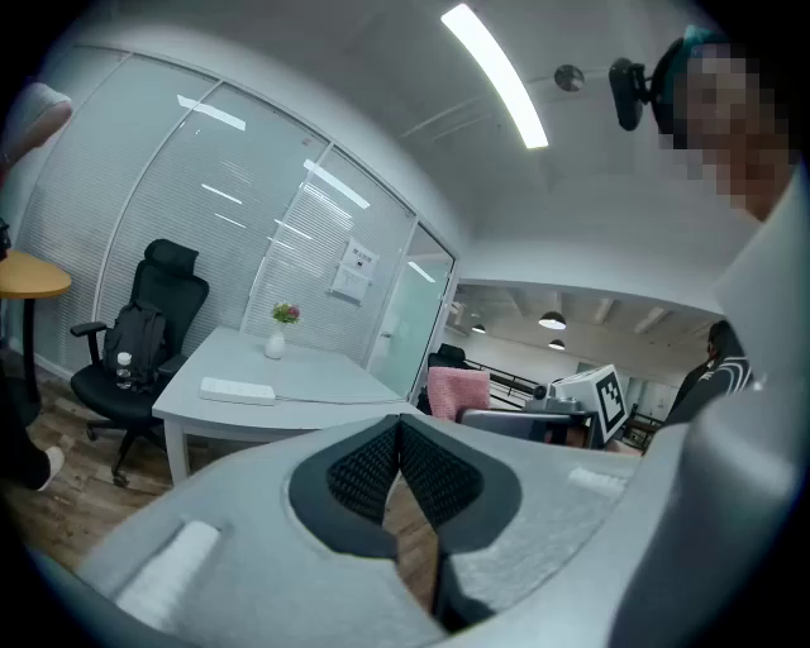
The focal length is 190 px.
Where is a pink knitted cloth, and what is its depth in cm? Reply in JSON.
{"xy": [453, 390], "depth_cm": 16.4}
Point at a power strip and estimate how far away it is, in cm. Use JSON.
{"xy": [232, 392], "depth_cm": 42.3}
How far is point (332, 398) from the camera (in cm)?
74.0
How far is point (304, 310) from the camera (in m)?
1.401
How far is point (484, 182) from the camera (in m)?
2.536
